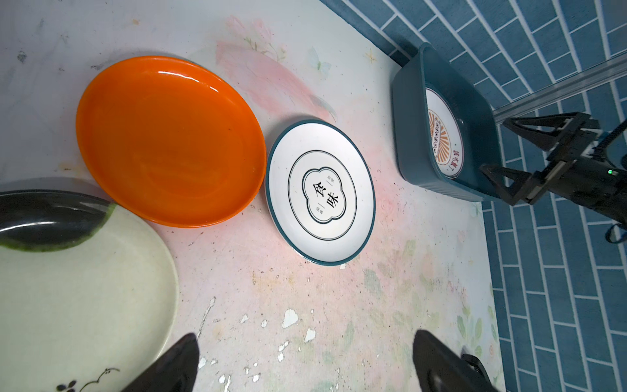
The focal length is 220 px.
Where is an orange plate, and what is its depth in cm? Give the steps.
Location: (170, 136)
Endpoints: (131, 210), (211, 72)
Span in the image = √((211 − 131)² + (210 − 72)²) = 160 px
Actual span ≈ 14.5 cm
Depth = focal length × actual span / span in the image = 220 × 14.5 / 160 = 19.9 cm
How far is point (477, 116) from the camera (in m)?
0.562
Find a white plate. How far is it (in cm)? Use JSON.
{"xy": [318, 181], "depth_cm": 30.4}
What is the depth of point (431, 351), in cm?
7.9
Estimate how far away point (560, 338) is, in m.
0.525
